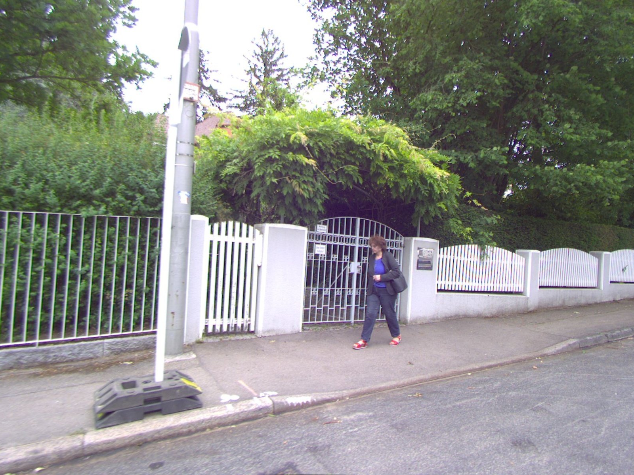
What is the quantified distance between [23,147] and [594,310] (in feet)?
36.7

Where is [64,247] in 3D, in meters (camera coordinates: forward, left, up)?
(4.56, 2.99, -0.11)

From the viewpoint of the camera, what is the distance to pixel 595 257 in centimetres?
1099

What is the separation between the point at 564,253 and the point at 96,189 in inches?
416

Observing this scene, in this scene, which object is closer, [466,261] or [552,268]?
[466,261]

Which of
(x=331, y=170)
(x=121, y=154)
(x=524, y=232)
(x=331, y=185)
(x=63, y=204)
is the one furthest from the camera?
(x=524, y=232)

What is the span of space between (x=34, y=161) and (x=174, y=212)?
5.37 feet

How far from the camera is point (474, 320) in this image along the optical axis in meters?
7.52

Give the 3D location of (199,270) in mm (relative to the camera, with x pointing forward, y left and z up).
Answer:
(5120, 1551, -415)

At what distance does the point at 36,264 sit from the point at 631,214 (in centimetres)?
2008

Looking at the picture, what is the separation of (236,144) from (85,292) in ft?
9.17

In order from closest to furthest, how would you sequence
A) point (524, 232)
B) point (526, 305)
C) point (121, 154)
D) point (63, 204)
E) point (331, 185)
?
1. point (63, 204)
2. point (121, 154)
3. point (331, 185)
4. point (526, 305)
5. point (524, 232)

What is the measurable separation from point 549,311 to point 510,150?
4833mm

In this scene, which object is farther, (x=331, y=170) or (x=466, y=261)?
(x=466, y=261)

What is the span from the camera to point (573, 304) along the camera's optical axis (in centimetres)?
961

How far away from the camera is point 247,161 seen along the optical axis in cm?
607

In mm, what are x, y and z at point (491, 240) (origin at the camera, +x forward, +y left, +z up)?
(9020, -3988, -58)

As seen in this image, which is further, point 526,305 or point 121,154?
point 526,305

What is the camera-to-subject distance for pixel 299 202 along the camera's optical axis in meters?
5.79

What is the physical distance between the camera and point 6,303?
179 inches

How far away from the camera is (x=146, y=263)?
5.19 m

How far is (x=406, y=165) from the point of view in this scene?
6334 millimetres

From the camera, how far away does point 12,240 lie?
4.26 m
